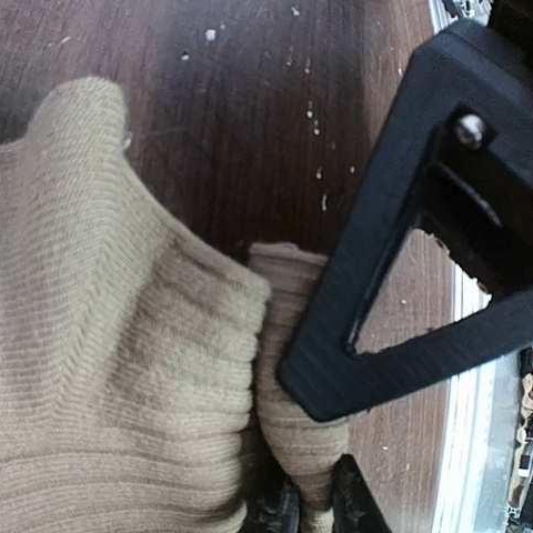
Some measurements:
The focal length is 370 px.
how do i move the hand so it points straight at the tan-brown ribbed sock at pixel column 308, row 446, left/right and up/down
No need to be exact.
Answer:
Left 1 mm and up 19 mm.
